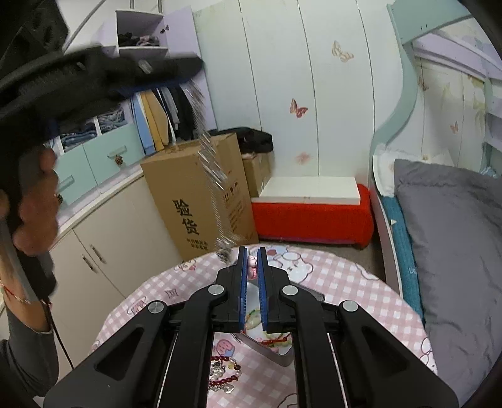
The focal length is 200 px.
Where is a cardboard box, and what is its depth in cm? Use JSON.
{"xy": [257, 166], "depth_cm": 117.0}
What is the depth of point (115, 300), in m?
0.757
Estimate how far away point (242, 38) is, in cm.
95.7
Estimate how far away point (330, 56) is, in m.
0.856
